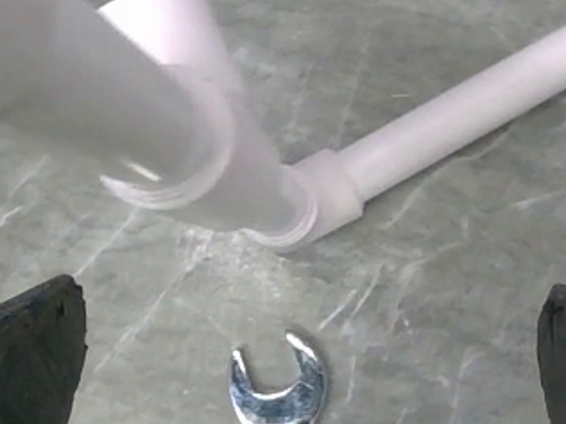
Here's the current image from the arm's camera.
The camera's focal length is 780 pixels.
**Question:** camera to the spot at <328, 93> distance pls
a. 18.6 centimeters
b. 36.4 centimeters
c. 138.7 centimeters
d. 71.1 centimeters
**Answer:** b. 36.4 centimeters

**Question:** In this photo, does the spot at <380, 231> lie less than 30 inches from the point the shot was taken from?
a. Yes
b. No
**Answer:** a. Yes

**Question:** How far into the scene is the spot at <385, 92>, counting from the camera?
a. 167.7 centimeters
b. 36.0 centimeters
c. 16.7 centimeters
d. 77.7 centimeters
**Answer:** b. 36.0 centimeters

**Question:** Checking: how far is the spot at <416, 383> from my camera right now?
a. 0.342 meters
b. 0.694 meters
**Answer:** a. 0.342 meters

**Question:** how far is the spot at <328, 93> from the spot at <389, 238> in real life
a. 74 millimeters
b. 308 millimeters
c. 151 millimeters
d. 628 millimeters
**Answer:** a. 74 millimeters

